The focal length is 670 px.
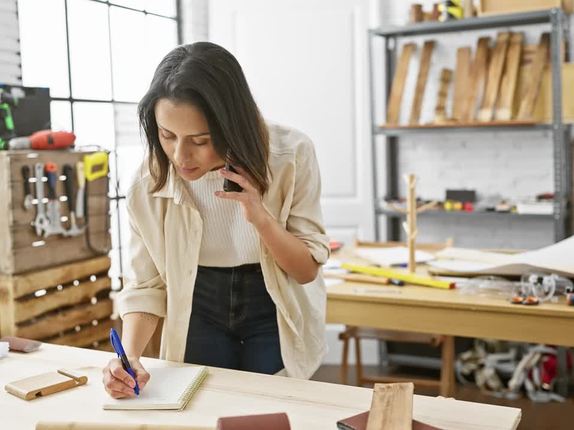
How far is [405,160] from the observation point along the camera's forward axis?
15.5ft

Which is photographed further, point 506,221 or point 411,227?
point 506,221

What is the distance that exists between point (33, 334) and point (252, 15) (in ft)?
9.09

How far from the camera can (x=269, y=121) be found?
5.70 ft

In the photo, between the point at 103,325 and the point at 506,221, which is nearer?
the point at 103,325

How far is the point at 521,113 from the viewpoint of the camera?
161 inches

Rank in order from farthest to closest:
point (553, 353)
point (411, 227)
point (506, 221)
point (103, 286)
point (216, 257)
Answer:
point (506, 221), point (553, 353), point (103, 286), point (411, 227), point (216, 257)

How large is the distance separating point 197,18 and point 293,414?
13.3 ft

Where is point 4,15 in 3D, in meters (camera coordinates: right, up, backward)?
(-1.35, 0.96, -3.18)

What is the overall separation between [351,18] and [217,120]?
3341 mm

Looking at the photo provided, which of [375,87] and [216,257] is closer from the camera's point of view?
[216,257]

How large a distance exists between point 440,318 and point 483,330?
15 cm

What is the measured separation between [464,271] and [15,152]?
1839 mm

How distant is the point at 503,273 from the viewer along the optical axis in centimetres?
250

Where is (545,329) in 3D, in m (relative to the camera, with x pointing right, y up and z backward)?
(0.83, -0.37, -2.18)

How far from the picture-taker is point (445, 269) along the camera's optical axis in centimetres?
264

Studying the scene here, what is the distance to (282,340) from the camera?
1.65 m

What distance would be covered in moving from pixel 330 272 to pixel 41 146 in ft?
4.43

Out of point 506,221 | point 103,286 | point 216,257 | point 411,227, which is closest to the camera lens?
point 216,257

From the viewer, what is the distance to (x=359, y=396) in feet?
4.36

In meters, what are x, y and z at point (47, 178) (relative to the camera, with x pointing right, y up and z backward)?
(-1.03, 0.16, -2.87)

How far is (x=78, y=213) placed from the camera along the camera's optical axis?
302 centimetres

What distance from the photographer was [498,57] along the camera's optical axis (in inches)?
168
